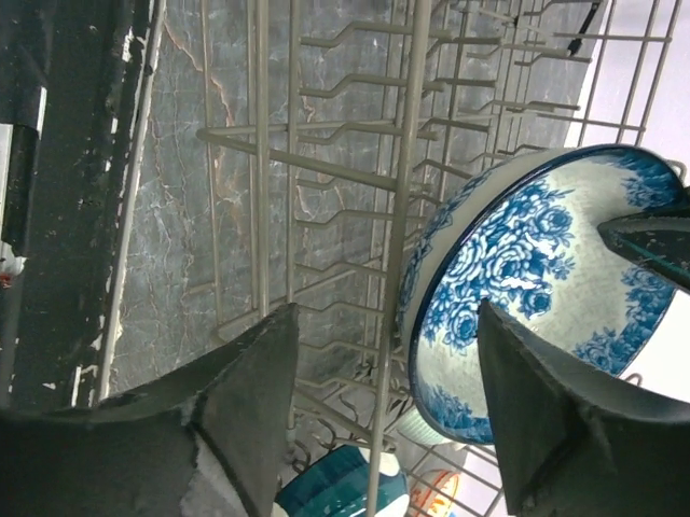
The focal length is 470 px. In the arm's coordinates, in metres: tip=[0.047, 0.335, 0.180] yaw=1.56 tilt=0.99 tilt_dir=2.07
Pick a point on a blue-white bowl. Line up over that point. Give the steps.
Blue-white bowl: at (511, 248)
Spot straight below the gripper: (388, 312)
Error right in the picture ≈ 0.069 m
Error up in the picture ≈ 0.001 m
Picture right, in the arm's axes = (cos(yaw), sin(yaw)) = (cos(1.56), sin(1.56)) = (0.011, 1.000)
Picture up, in the arm's axes = (-sin(yaw), cos(yaw)) = (-1.000, 0.011)
Move = error right * picture right + error up * picture up = 0.069 * (0.011, 1.000) + 0.001 * (-1.000, 0.011) = (0.000, 0.069) m
Goal = tip + move = (0.047, 0.335) + (0.000, 0.069) = (0.047, 0.404) m
Length of the move = sqrt(0.000^2 + 0.069^2) = 0.069 m
Lined up before the move (within 0.02 m)? 0.069 >= 0.02, so no
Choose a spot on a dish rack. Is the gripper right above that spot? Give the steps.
Dish rack: at (467, 45)
Spot straight below the gripper: (388, 312)
Error right in the picture ≈ 0.345 m
Error up in the picture ≈ 0.068 m
Picture right, in the arm's axes = (cos(yaw), sin(yaw)) = (cos(1.56), sin(1.56)) = (0.011, 1.000)
Picture up, in the arm's axes = (-sin(yaw), cos(yaw)) = (-1.000, 0.011)
Move = error right * picture right + error up * picture up = 0.345 * (0.011, 1.000) + 0.068 * (-1.000, 0.011) = (-0.064, 0.346) m
Goal = tip + move = (0.047, 0.335) + (-0.064, 0.346) = (-0.017, 0.681) m
Length of the move = sqrt((-0.064)^2 + 0.346^2) = 0.352 m
Lined up (within 0.02 m)? 0.352 >= 0.02, so no
